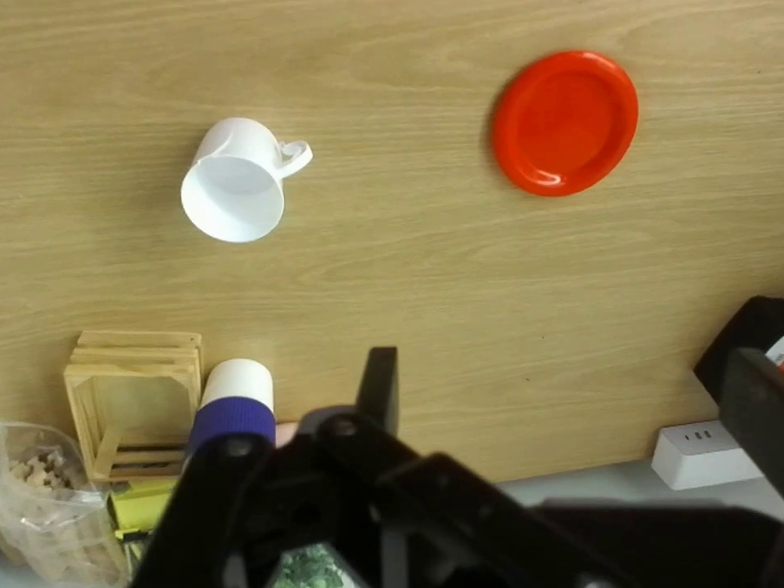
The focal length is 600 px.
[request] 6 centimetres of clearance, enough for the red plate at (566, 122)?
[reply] No
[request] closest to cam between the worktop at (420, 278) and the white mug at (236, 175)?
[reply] The white mug
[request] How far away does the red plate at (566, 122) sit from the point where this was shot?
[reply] 535 millimetres
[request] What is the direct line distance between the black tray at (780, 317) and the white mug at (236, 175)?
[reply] 621 millimetres
